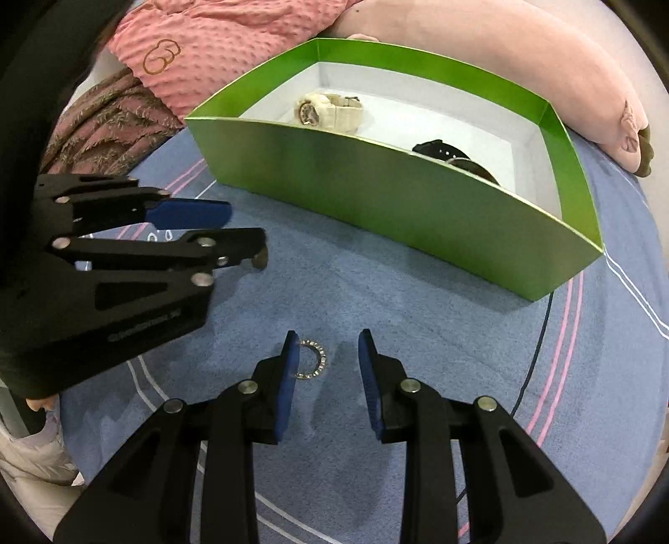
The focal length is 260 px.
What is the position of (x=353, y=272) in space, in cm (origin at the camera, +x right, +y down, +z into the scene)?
(1.4, 0.0, 15.8)

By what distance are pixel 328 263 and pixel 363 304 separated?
0.034 metres

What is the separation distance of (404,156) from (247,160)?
0.346 ft

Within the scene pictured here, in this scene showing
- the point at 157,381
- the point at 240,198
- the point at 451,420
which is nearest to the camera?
the point at 451,420

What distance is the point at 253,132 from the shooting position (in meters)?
0.129

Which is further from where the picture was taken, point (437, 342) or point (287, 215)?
point (287, 215)

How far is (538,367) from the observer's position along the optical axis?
12.0 centimetres

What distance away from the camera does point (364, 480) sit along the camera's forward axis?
0.343ft

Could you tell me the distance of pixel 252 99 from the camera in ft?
0.616

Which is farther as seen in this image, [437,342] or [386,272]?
[386,272]

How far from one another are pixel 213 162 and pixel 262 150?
61 mm

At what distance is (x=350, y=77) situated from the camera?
24.3 centimetres

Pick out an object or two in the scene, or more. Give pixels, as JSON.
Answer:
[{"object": "thin stone-set ring", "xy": [312, 360]}]

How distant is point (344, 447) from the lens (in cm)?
11.4

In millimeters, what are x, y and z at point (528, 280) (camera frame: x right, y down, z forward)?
(123, 5, 125)

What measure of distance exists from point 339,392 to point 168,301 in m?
0.100

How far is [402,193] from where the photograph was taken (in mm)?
124

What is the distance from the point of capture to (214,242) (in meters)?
0.103
